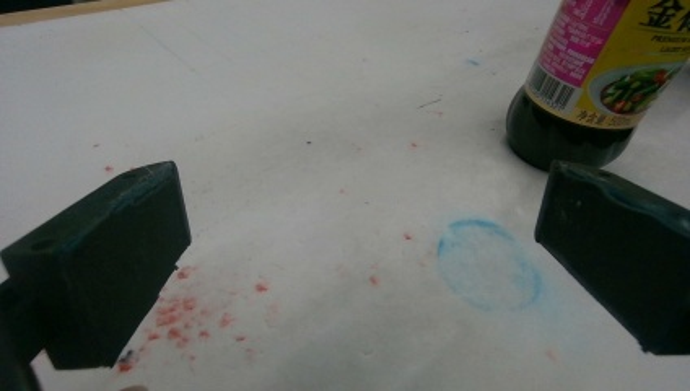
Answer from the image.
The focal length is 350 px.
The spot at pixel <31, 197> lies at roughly 0.161 metres from the camera.
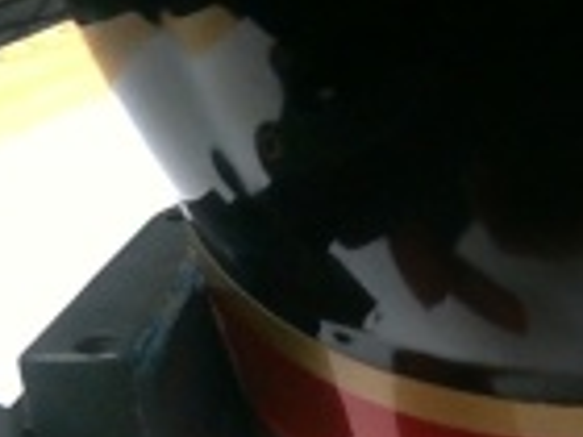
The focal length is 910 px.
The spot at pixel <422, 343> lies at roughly 0.064 metres from the camera.
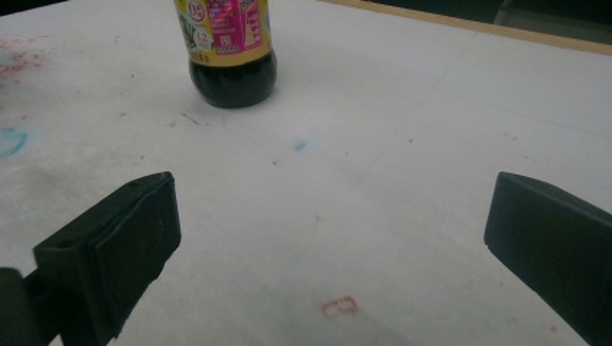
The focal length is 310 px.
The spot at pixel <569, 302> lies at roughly 0.069 metres from the camera.
